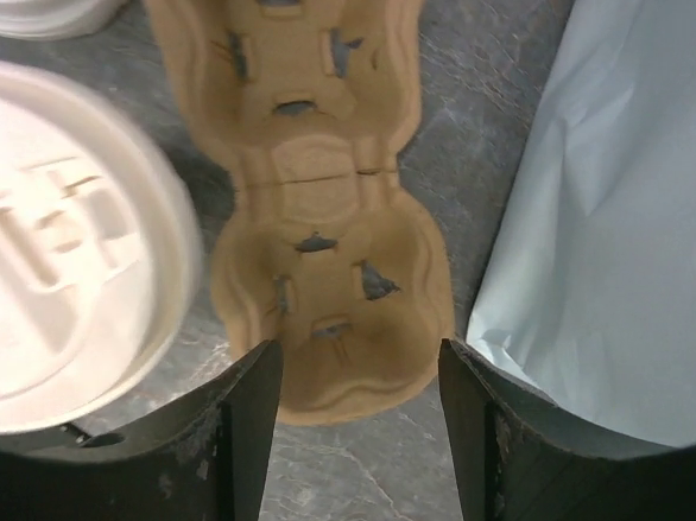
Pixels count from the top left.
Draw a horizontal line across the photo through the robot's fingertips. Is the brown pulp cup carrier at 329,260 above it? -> Yep.
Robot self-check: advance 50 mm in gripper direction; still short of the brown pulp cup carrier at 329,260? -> Yep.
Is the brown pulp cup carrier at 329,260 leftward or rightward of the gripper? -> Left.
